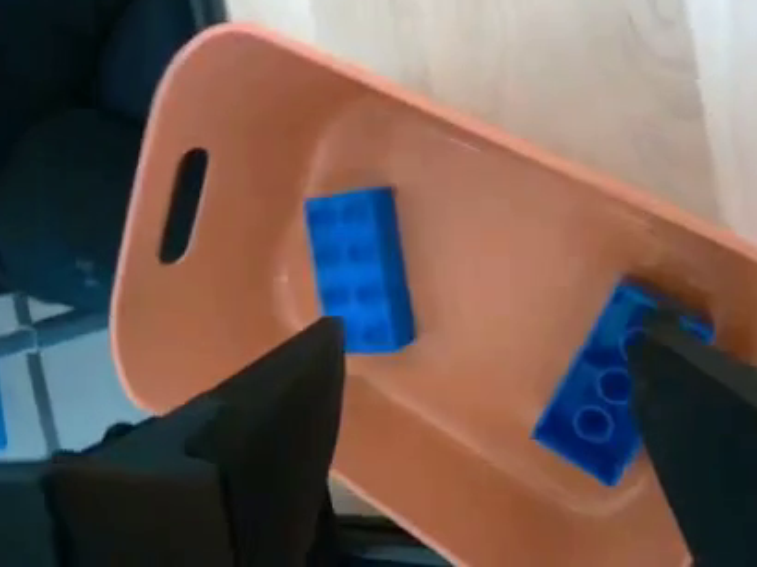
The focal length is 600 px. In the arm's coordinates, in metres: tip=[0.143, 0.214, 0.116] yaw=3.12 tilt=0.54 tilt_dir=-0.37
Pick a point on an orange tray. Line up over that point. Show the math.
Orange tray: at (514, 253)
Where the gripper would land: (618, 236)
Gap right in the image ≈ -0.039 m
Gap up in the image ≈ -0.010 m
Image right, in the arm's axes = (cos(yaw), sin(yaw)) = (cos(3.12), sin(3.12)) = (-1.000, 0.022)
Image up, in the arm's axes = (-sin(yaw), cos(yaw)) = (-0.022, -1.000)
Move = gap right × image right + gap up × image up = -0.039 × (-1.000, 0.022) + (-0.010) × (-0.022, -1.000) = (0.039, 0.009) m
Goal = tip + move = (0.143, 0.214) + (0.039, 0.009) = (0.182, 0.223) m
Length of the move = √(0.039² + 0.009²) = 0.040 m
Already lined up (within 0.02 m)? 0.040 ≥ 0.02, so no
